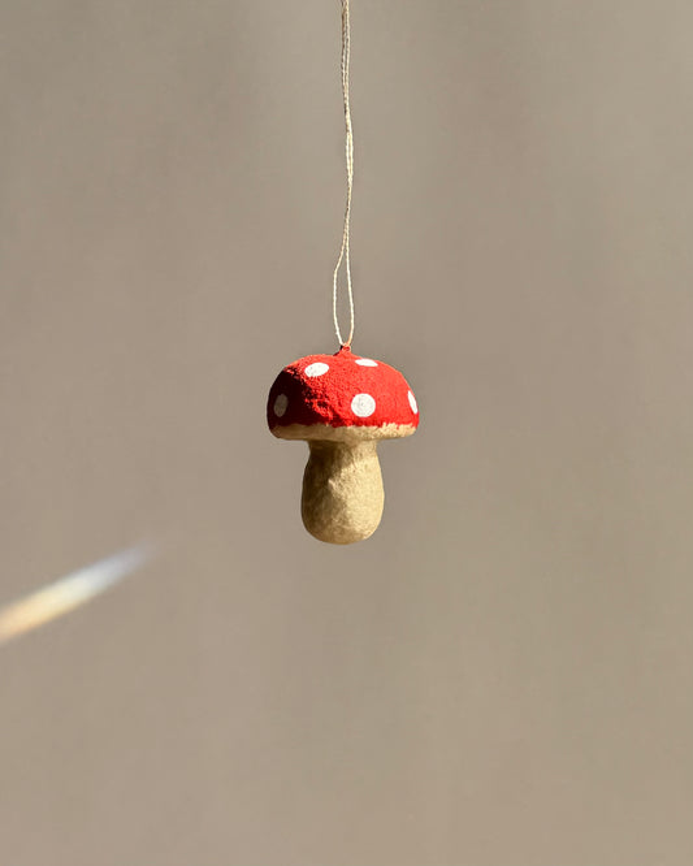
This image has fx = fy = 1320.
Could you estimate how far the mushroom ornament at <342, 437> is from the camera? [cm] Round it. Approximately 34 cm.
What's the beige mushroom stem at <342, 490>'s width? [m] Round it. I'd estimate 0.02 m.
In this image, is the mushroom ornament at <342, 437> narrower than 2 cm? No
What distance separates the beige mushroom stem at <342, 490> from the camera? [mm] About 359 mm from the camera.
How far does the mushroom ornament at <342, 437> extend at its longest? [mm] That's around 52 mm.
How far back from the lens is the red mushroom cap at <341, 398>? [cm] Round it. The depth is 34 cm.
